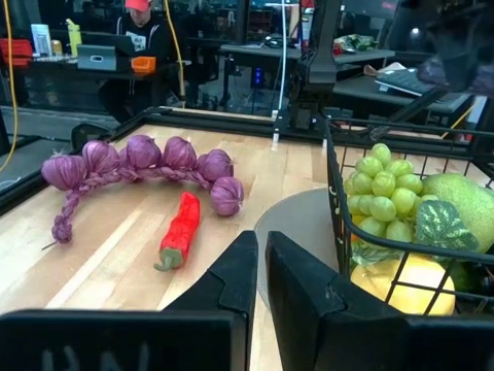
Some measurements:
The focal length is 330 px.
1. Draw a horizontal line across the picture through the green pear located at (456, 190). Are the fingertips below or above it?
Below
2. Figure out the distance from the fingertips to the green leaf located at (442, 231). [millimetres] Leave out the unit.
211
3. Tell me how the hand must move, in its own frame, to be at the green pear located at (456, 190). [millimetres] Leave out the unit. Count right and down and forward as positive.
188, 47, 177
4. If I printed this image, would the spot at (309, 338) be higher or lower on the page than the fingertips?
Lower
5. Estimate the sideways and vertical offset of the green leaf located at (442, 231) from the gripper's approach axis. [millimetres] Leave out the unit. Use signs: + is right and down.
152, 64
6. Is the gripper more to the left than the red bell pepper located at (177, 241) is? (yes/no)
No
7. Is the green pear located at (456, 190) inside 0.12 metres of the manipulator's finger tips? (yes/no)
No
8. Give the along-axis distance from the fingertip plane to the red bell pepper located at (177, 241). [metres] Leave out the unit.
0.226
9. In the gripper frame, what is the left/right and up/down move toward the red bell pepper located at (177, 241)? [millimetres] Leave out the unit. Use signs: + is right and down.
-70, 126
